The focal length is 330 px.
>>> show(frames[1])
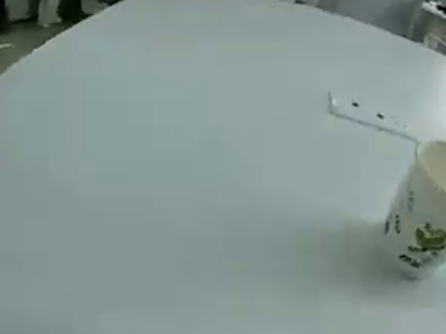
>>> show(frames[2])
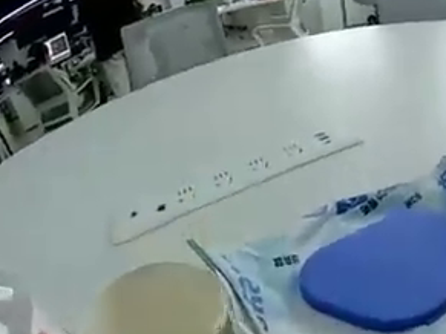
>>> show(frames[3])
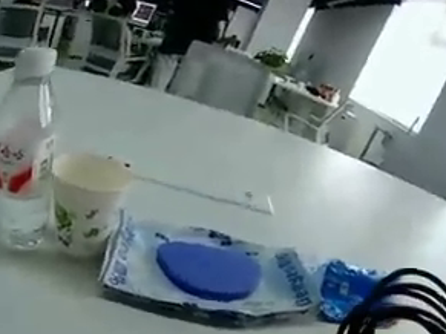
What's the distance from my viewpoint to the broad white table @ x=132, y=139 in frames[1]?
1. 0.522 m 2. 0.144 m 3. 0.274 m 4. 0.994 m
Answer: 3. 0.274 m
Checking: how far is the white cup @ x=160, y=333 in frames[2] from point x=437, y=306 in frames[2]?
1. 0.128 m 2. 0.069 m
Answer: 1. 0.128 m
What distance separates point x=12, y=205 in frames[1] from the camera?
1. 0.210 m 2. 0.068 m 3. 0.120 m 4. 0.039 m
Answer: 1. 0.210 m
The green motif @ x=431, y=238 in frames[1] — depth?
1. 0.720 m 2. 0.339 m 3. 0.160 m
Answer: 3. 0.160 m
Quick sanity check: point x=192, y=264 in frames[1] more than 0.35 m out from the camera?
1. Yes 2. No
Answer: 2. No
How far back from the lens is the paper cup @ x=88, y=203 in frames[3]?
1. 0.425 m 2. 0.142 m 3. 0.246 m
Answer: 3. 0.246 m
